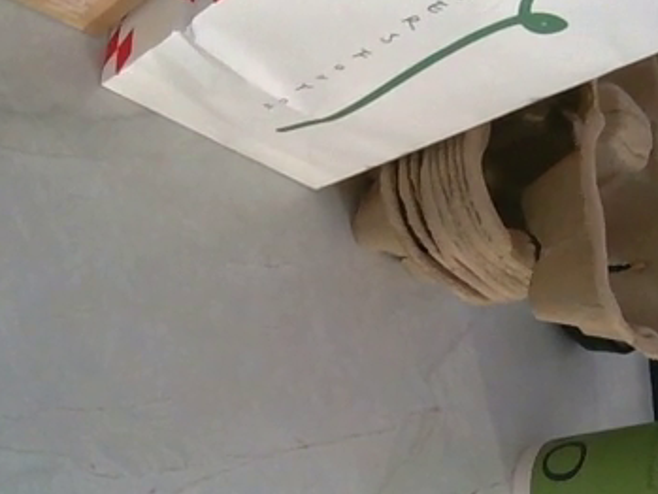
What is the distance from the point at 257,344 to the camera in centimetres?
31.4

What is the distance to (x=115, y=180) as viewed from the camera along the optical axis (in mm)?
286

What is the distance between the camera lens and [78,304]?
0.862ft

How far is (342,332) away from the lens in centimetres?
35.0

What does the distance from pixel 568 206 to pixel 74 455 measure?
207 mm

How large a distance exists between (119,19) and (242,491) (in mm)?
185

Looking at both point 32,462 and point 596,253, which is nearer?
point 32,462

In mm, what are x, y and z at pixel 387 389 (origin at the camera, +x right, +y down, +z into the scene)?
(29, 71, 363)

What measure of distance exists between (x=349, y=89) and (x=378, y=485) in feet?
0.61

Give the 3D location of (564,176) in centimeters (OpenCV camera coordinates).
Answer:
(9.6, -2.8, 30.0)

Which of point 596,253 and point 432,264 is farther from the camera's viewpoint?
point 432,264

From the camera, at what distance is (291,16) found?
0.784 ft

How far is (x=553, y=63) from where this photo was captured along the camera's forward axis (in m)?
0.25

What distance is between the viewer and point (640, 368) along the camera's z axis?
1.906 feet

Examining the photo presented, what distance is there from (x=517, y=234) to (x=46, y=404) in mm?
198

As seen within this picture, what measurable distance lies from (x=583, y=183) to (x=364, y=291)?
0.13 meters

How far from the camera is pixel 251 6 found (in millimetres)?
239

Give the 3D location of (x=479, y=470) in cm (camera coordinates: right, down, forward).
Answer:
(8.5, 12.5, 40.1)

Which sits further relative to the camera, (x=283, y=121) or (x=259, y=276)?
(x=259, y=276)

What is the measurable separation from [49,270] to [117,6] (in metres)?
0.10

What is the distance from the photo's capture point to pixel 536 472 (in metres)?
0.41

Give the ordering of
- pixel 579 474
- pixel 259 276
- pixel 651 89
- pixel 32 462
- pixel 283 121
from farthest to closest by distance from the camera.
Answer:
pixel 579 474, pixel 651 89, pixel 259 276, pixel 283 121, pixel 32 462

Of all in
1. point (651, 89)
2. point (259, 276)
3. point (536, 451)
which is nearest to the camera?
point (259, 276)
